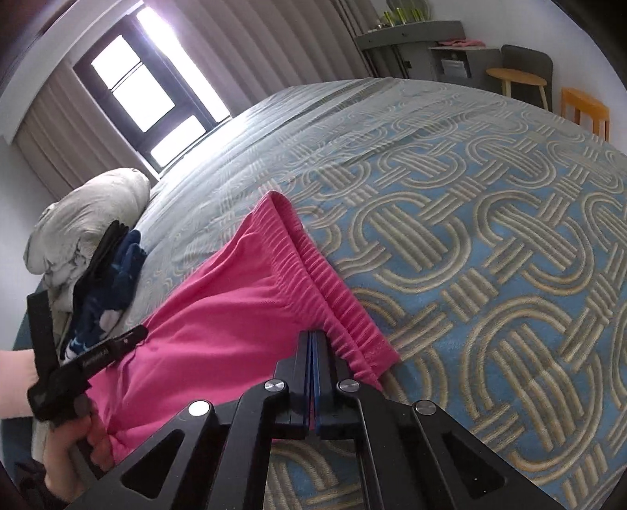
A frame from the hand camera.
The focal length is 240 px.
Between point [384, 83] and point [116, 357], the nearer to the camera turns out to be point [116, 357].
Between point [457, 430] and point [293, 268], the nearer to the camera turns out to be point [457, 430].
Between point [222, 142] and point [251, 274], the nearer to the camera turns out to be point [251, 274].
